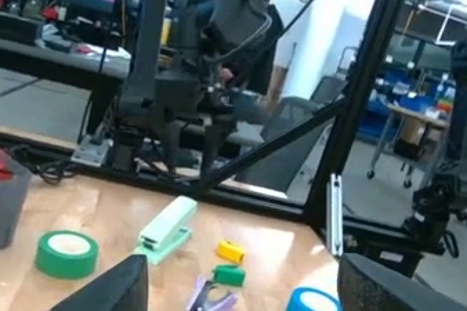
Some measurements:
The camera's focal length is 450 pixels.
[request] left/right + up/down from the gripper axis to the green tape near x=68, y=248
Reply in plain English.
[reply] The sideways and vertical offset from the gripper's axis to the green tape near x=68, y=248 is 14.8 centimeters to the left and 15.9 centimeters down.
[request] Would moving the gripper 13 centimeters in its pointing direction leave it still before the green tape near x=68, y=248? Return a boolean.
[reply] true
